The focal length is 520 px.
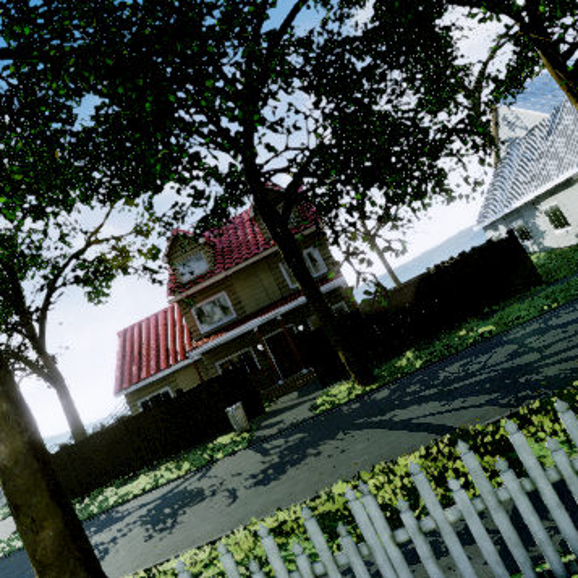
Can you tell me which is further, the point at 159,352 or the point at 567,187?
the point at 159,352

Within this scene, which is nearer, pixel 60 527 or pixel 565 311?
pixel 60 527

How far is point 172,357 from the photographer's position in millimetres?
26674

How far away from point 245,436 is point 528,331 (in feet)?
29.4

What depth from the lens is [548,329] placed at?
12.9 meters

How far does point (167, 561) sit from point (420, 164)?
36.0 feet

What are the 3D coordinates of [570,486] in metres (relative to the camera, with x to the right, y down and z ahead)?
(1.91, 1.34, 3.94)

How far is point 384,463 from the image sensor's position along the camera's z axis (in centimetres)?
850

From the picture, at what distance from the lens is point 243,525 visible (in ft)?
28.7

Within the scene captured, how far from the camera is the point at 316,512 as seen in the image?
7.72 metres

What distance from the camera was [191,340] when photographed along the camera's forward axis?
27.2 meters

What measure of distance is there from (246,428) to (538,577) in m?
14.7

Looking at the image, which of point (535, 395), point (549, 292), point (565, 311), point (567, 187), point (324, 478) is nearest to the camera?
point (535, 395)

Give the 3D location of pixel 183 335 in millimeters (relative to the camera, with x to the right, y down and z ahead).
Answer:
(-5812, 2472, 27722)

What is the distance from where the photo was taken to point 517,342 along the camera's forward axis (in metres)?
13.0

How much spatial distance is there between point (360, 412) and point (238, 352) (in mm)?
12907

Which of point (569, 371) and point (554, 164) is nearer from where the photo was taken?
point (569, 371)

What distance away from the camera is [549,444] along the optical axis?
3969mm

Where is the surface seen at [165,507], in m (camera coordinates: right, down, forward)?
(-3.08, 5.28, 12.82)

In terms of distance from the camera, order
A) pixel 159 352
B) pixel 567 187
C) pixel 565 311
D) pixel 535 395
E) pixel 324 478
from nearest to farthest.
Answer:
pixel 535 395 < pixel 324 478 < pixel 565 311 < pixel 567 187 < pixel 159 352

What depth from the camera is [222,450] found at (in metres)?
16.5

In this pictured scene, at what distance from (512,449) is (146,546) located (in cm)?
717

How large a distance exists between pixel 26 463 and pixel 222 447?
9.78 meters
